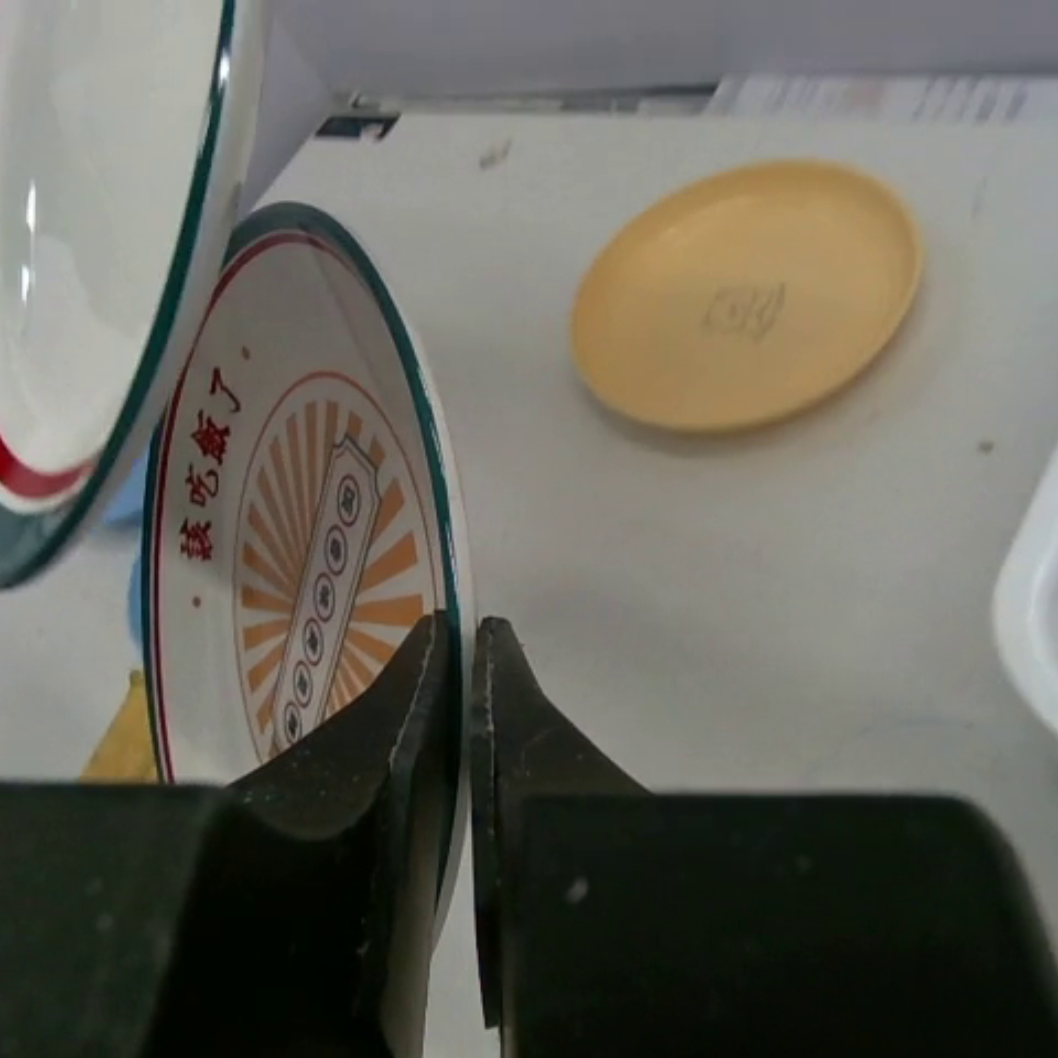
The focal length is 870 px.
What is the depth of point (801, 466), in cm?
44.4
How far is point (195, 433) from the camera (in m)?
0.224
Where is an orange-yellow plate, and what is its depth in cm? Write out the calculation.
Location: (759, 285)
Opposite edges: (585, 378), (908, 216)
Apparent size = √((908 - 585)² + (378 - 216)²) = 361 px
True size ≈ 19.7 cm
Depth = focal length · true size / apparent size = 870 · 19.7 / 361 = 47.5 cm
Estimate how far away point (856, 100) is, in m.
0.572
